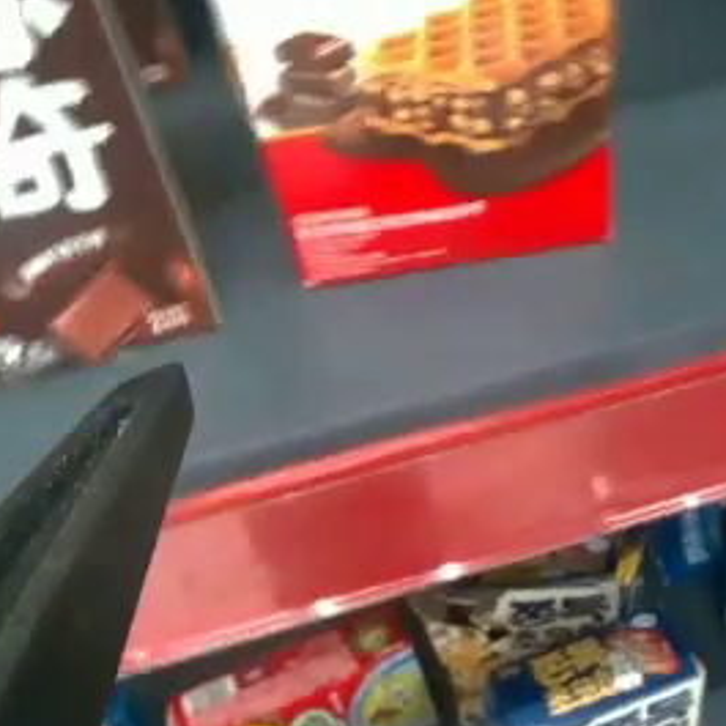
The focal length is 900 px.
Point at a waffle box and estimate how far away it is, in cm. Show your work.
Location: (423, 56)
Edge pixels: (253, 117), (609, 117)
Apparent span = 609 - 253 = 356 px
Real span ~ 9.7 cm
Depth = focal length * real span / apparent span = 900 * 9.7 / 356 = 24.5 cm
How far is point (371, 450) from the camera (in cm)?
22.8
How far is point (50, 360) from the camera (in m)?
0.255
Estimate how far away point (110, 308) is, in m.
0.249
